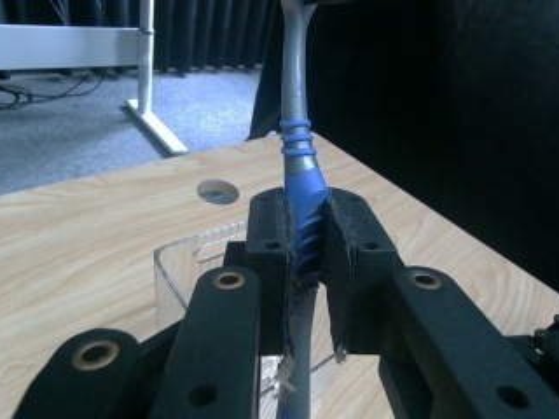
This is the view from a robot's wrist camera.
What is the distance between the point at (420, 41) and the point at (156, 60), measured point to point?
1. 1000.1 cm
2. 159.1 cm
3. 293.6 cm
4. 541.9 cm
2. 159.1 cm
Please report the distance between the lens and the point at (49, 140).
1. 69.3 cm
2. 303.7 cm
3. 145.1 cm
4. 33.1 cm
3. 145.1 cm
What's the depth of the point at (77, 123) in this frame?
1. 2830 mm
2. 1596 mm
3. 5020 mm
2. 1596 mm
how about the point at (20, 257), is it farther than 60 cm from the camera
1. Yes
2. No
2. No
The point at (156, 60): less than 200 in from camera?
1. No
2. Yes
2. Yes
